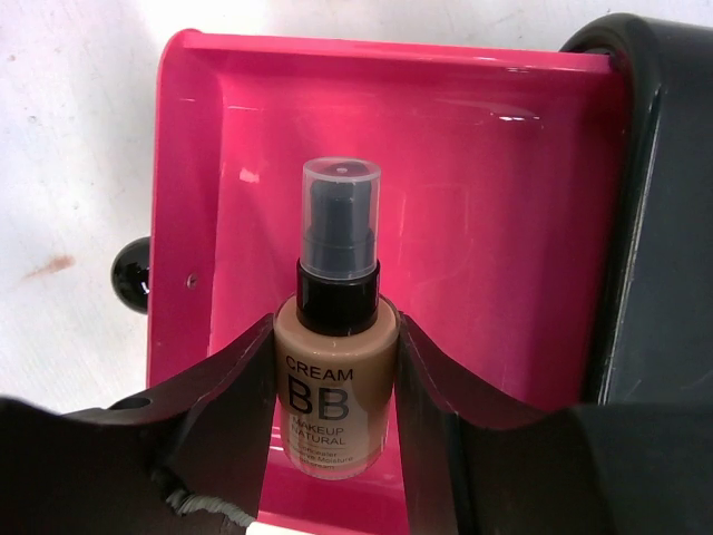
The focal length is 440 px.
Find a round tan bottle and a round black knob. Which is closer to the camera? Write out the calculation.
Round tan bottle: at (334, 385), depth ≈ 11.4 cm
Round black knob: at (129, 273), depth ≈ 16.1 cm
Depths: 11.4 < 16.1
Closer to the camera: round tan bottle
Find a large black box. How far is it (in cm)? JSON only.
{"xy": [657, 201], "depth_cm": 11.1}
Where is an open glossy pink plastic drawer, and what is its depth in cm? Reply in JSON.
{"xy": [490, 223], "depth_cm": 16.3}
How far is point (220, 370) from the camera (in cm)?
9.2
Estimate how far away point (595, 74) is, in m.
0.12
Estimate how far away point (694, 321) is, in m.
0.12
